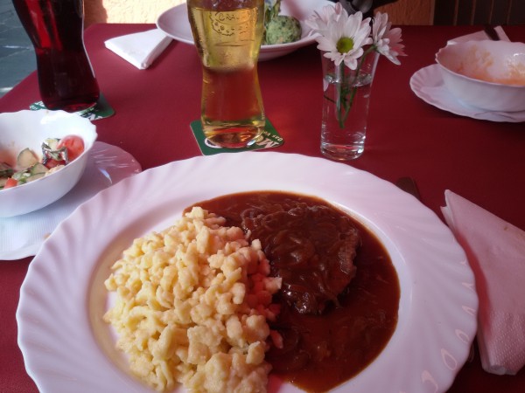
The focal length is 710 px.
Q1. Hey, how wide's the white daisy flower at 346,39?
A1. The white daisy flower at 346,39: about 5.6cm.

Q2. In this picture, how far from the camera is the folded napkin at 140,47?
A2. It's roughly 108.7cm from the lens.

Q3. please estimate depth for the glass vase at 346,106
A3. The camera is 77.4cm from the glass vase at 346,106.

